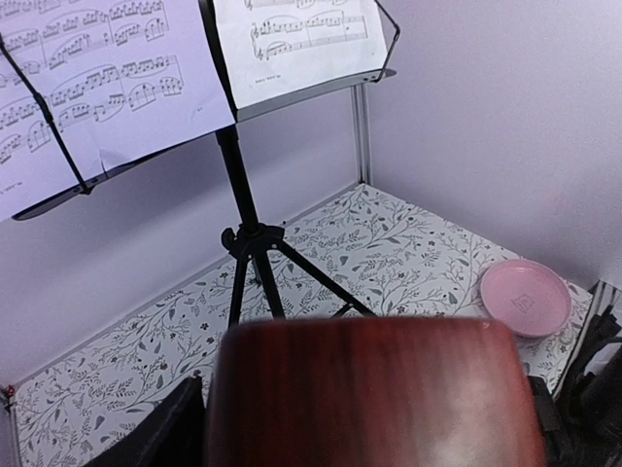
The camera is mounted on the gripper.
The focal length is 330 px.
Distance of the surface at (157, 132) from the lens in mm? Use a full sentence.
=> The z-distance from the camera to the surface at (157, 132) is 205 mm.
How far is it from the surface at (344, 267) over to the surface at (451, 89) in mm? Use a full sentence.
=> The estimated distance from the surface at (451, 89) to the surface at (344, 267) is 469 mm.
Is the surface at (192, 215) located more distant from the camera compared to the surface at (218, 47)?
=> Yes
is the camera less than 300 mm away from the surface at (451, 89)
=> No
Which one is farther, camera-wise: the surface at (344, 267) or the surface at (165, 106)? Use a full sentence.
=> When the surface at (344, 267) and the surface at (165, 106) are compared by camera distance, the farther is the surface at (344, 267).
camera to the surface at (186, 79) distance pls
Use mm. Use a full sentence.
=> The camera sees the surface at (186, 79) at a depth of 211 mm.
